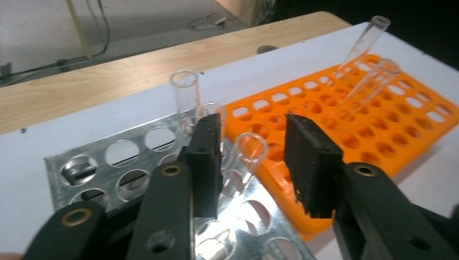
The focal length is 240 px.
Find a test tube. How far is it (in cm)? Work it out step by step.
Pixel: (184, 78)
Endpoints: (176, 103), (200, 100)
Size in pixels = sqrt((200 - 176)^2 + (103 - 100)^2) = 24 px
Actual size ≈ 1.3 cm
Distance = focal length * actual size / size in pixels = 240 * 1.3 / 24 = 13.0 cm
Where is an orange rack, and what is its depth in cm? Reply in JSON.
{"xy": [394, 128], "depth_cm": 21.8}
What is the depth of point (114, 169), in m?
0.131
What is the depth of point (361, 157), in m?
0.195
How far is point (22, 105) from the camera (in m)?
0.267
